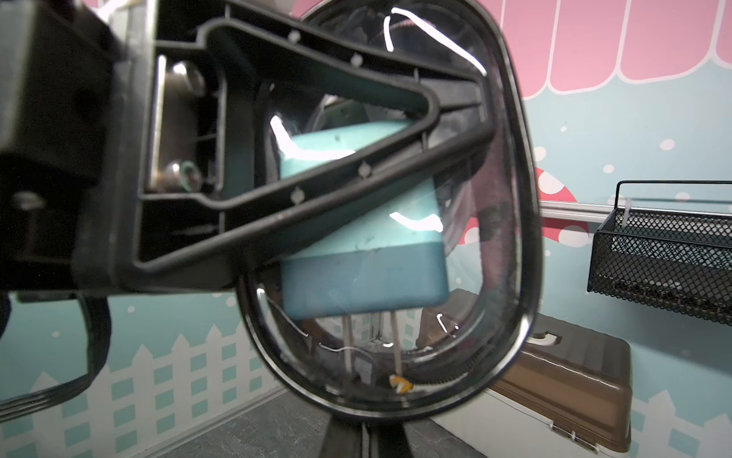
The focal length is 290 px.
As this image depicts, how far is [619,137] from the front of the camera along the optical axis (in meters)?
0.502

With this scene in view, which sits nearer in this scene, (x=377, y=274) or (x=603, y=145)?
(x=377, y=274)

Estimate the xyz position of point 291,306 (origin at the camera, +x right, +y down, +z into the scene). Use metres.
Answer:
(-0.018, 0.017, 0.066)

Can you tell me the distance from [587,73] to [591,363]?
0.467 meters

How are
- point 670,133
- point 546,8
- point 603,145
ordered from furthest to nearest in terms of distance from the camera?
point 546,8
point 603,145
point 670,133

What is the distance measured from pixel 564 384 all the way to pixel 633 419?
0.210 meters

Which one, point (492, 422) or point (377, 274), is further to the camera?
point (492, 422)

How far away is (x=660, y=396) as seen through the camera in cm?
47.9

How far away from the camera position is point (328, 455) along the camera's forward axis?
0.203ft

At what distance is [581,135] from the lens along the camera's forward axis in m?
0.541

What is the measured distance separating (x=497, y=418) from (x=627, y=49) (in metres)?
0.621

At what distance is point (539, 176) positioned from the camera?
59.1cm

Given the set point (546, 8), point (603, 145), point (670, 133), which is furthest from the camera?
point (546, 8)

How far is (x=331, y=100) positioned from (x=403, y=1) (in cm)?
3.3

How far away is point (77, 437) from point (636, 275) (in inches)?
34.54

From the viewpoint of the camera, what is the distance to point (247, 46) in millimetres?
63

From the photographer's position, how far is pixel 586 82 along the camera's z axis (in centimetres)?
53.1

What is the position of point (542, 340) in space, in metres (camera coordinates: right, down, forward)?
(0.294, 0.173, 0.478)

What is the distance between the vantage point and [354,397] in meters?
0.066

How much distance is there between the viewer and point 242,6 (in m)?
0.062

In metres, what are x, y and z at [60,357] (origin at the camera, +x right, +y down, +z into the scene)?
(-0.484, 0.190, 0.439)

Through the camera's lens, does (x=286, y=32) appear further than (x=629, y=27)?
No

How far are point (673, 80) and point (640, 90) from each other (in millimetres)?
37
